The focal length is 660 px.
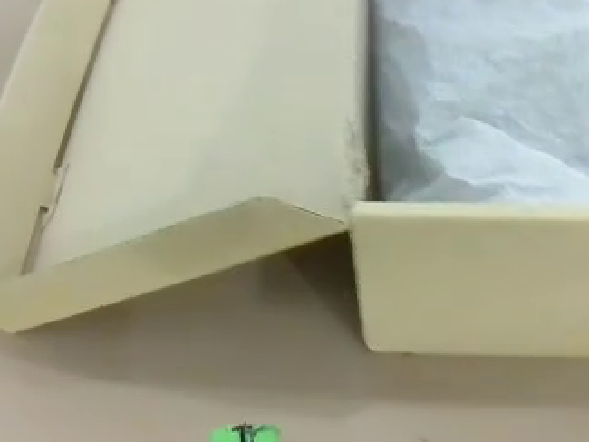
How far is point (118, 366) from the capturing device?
0.283 m

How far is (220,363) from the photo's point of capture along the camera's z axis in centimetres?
27.2

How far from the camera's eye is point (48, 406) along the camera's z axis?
0.283m

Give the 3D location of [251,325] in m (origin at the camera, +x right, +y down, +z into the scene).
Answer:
(-0.018, 0.044, 0.276)

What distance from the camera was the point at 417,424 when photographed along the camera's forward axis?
239 mm

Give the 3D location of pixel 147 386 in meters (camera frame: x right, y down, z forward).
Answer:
(-0.063, 0.072, 0.275)

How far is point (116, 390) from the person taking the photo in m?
0.279

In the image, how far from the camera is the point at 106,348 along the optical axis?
0.290m

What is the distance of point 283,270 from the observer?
11.09 inches

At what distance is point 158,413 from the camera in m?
0.268

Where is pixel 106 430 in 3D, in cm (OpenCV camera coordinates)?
(-8.1, 9.1, 27.1)

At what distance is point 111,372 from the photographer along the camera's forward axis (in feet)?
0.929
